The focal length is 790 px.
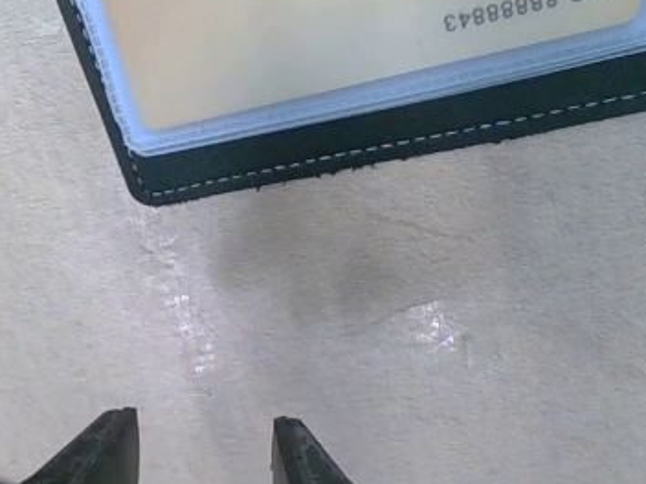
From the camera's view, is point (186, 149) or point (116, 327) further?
point (116, 327)

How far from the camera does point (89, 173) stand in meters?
0.162

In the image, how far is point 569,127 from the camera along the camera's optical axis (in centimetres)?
14.8

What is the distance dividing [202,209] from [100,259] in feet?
0.090

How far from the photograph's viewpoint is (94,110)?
0.513 feet

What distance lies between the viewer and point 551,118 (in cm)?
14.3

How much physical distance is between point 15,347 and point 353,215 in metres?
0.088

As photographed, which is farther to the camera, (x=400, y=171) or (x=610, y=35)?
(x=400, y=171)

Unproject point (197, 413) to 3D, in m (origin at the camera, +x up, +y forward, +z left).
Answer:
(-0.041, 0.184, 0.030)

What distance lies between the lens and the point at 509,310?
16.4cm

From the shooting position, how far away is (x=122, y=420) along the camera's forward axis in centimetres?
13.1

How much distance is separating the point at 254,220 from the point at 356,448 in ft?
0.198

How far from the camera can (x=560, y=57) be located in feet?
0.443

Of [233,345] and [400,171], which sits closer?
[400,171]

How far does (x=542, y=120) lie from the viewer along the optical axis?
14.3cm

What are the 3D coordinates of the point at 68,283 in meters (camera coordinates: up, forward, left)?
(-0.009, 0.174, 0.058)

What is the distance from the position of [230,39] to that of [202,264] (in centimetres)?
5.1

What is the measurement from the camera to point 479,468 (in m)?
0.181

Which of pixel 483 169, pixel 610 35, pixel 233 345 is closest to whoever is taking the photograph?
pixel 610 35

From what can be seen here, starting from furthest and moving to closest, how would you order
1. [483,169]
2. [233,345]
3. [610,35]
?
[233,345], [483,169], [610,35]

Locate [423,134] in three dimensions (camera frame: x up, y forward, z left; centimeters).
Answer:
(1.9, 14.7, -1.7)

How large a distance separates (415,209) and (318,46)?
0.039m

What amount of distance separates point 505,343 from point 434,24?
0.068 m
